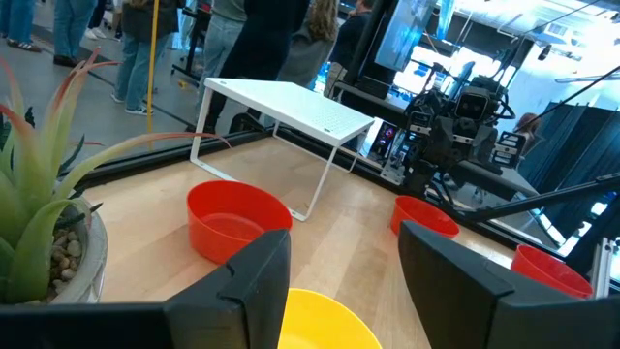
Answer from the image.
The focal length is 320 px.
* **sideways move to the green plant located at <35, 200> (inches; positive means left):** 6
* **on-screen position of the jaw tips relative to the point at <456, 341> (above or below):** above
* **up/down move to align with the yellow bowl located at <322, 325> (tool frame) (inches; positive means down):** 6
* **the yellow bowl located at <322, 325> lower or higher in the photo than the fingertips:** lower
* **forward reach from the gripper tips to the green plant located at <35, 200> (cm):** 5
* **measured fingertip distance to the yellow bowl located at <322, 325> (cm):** 19
